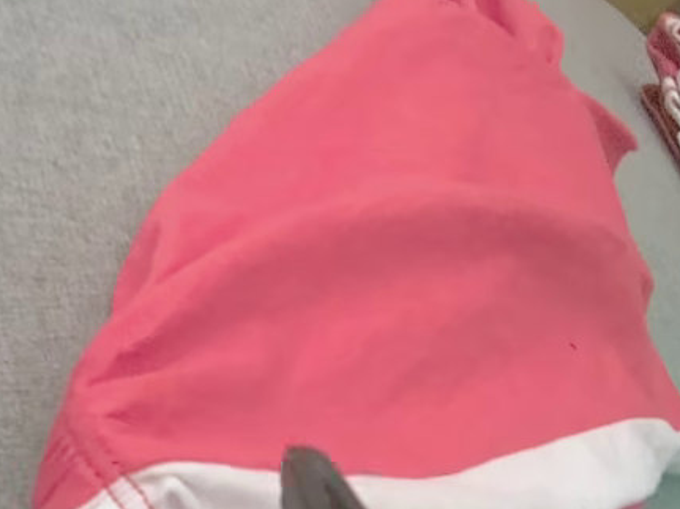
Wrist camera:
> How far does the camera sit from point [125, 128]? Measure in millimeters.
Point [125, 128] sits about 210mm away.
> How far from the camera would you say the garment @ [382, 279] is? Measure in millimeters.
It's about 200mm away.
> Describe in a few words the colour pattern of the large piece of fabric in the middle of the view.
pinkish red with a white band
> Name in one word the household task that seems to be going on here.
Folding
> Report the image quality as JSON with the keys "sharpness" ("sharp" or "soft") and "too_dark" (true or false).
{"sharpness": "soft", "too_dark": false}
